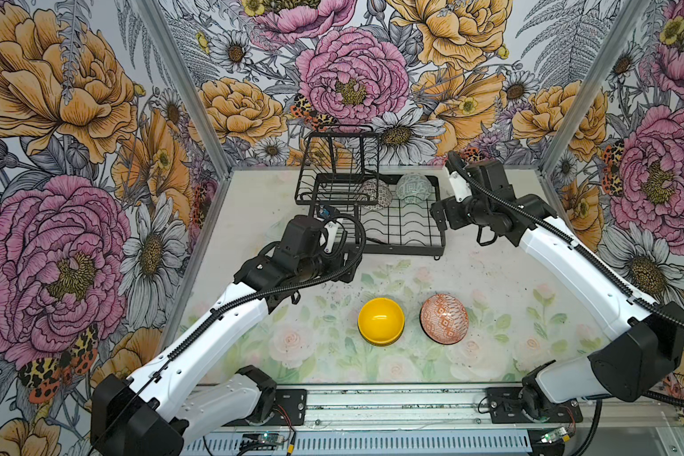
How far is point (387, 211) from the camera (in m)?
1.088
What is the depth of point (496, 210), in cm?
57.9
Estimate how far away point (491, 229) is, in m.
0.602
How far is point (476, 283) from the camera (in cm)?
95.4
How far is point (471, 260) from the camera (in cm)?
100.1
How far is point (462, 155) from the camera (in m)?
1.251
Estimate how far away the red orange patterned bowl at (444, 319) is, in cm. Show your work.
Edge pixels: (419, 319), (470, 319)
Actual size ~ 12.4 cm
Apparent size = 470 - 419 = 51 px
Focal length ~ 340 px
Depth = focal length * actual size / apparent size = 340 * 12.4 / 51 = 82.7 cm
